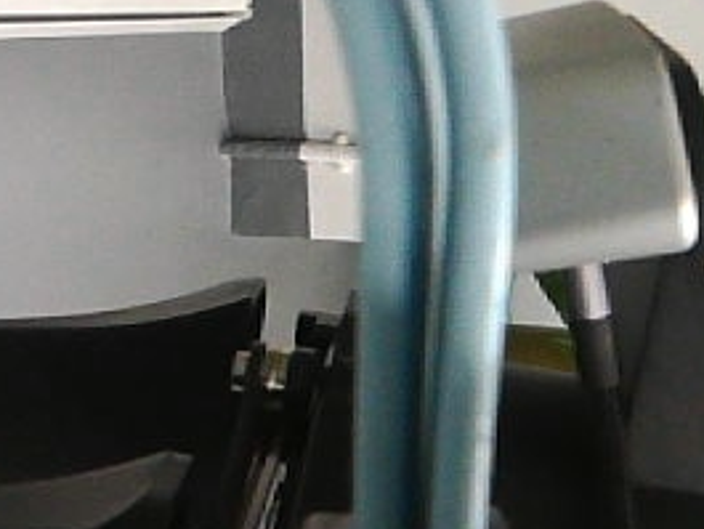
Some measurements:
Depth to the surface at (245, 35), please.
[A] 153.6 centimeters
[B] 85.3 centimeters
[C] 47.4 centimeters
[A]
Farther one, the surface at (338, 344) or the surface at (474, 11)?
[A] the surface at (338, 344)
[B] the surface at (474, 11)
[A]
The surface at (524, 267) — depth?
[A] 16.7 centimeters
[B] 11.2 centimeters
[A]
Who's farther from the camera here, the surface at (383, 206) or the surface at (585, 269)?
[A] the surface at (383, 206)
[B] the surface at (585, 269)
[B]
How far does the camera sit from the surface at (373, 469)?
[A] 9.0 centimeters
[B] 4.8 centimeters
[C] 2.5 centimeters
[A]
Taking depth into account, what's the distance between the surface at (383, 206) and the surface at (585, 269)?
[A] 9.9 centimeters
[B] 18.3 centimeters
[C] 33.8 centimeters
[A]
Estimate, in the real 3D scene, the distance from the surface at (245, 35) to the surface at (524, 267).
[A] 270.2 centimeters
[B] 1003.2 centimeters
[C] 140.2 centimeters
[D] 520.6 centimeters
[C]
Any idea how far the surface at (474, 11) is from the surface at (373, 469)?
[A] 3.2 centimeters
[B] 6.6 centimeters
[A]
